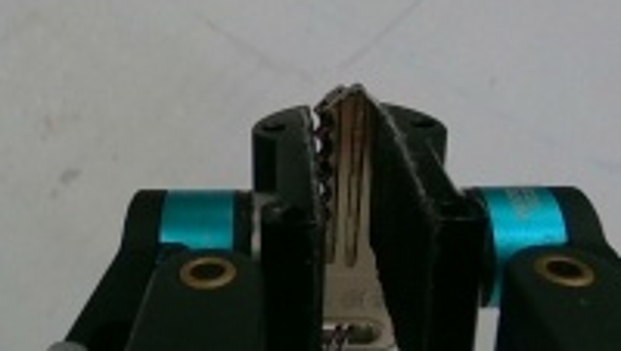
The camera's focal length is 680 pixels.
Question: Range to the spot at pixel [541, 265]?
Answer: about 0.073 m

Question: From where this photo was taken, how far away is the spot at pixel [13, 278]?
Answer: about 0.261 m

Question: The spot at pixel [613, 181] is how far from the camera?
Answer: about 0.265 m

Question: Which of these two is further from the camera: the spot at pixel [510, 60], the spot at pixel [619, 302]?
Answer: the spot at pixel [510, 60]

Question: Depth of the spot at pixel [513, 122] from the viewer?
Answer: about 0.282 m

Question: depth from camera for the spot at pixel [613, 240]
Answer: about 0.252 m

